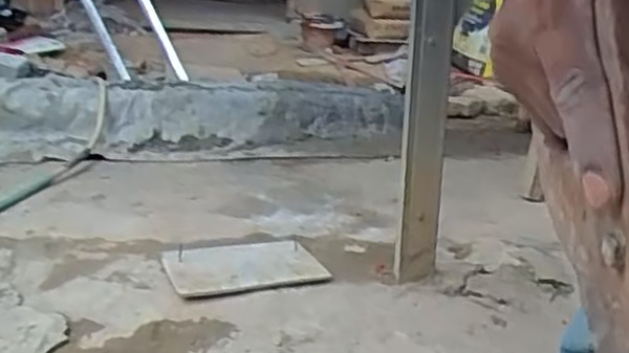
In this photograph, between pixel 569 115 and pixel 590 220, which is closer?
pixel 569 115

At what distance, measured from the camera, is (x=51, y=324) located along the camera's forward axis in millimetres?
1301

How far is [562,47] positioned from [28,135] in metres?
2.609

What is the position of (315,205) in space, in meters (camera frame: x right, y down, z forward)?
(0.001, 0.081, 2.030)

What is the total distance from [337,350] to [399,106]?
1.733 metres

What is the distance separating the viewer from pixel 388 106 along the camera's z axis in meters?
2.875

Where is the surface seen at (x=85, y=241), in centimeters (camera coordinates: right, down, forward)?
(-53.7, 15.2, 171.0)

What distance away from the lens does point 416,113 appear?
1450 millimetres

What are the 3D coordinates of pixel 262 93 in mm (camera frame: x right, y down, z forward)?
(-204, -326, 2881)

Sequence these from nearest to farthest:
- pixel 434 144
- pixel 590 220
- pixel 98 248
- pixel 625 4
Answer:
1. pixel 625 4
2. pixel 590 220
3. pixel 434 144
4. pixel 98 248

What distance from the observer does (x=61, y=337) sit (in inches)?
49.72

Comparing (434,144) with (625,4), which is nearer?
(625,4)

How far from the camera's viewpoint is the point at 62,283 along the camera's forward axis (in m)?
1.496

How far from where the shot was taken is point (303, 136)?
2754mm

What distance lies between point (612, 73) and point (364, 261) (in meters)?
1.387

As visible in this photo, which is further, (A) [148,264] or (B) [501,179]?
(B) [501,179]

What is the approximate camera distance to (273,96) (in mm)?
2870

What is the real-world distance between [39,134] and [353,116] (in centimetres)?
117.4

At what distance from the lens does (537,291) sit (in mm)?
1486

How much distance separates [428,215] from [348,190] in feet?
2.563

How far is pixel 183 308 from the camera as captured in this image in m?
1.394

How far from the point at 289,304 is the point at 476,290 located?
15.12 inches

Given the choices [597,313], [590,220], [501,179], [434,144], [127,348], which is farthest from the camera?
[501,179]
